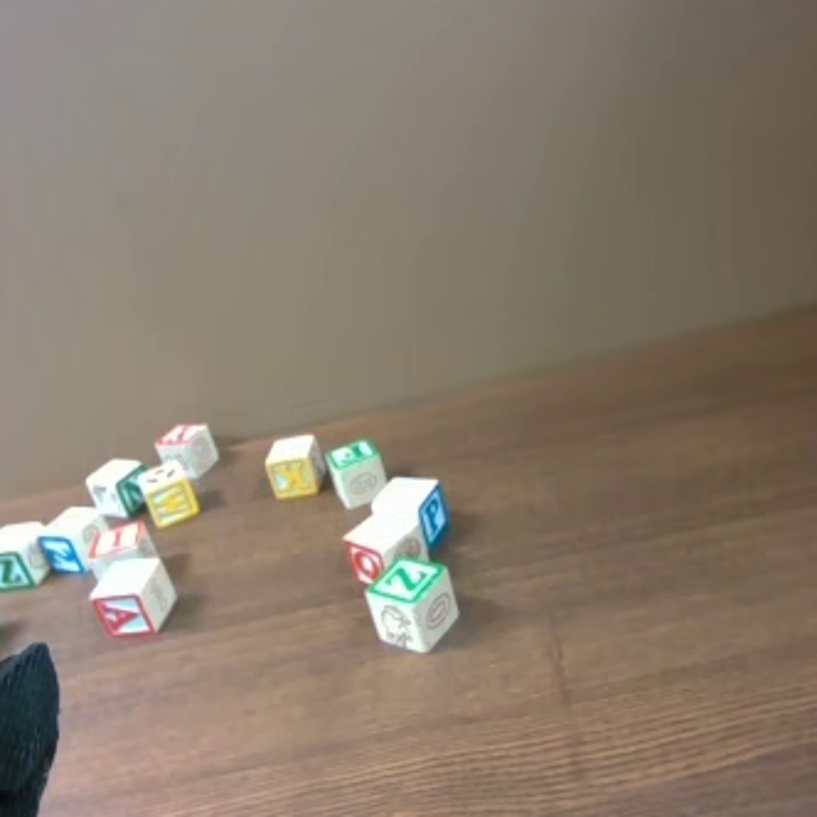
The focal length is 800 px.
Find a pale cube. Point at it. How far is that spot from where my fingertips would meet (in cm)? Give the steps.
Where the fingertips would meet: at (440, 696), depth ≈ 9.5 cm
Pale cube: at (414, 611), depth ≈ 37.1 cm
Ahead = object depth − fingertip depth = 37.1 − 9.5 = 27.6 cm
Right of the fingertips ≈ -1.3 cm
Down from the fingertips ≈ 6.2 cm
Distance = √(ahead² + right² + down²) = √(27.6² + (-1.3)² + 6.2²) = 28.3 cm
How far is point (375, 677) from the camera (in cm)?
37.1
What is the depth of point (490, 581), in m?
0.418
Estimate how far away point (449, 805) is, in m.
0.301
